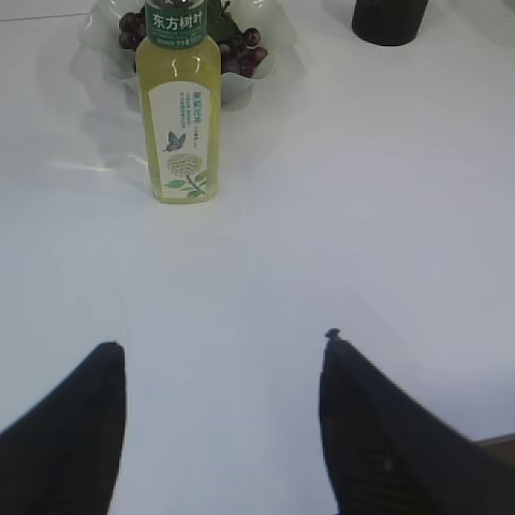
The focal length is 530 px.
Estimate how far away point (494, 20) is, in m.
0.671
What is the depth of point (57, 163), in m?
0.502
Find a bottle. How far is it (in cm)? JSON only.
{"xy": [177, 58], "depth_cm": 36.2}
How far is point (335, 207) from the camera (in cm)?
47.0
